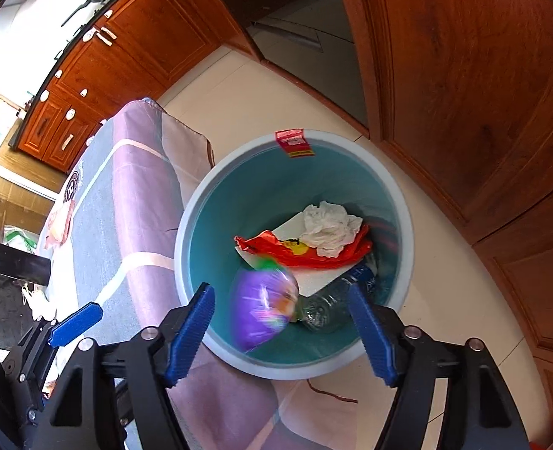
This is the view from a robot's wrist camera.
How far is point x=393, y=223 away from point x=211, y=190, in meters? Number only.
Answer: 0.194
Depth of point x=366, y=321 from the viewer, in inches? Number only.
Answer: 3.5
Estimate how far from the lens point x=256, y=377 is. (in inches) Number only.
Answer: 8.6
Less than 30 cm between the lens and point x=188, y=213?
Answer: Yes
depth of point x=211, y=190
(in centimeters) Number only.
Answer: 26.2
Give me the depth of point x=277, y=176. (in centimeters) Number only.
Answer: 28.7
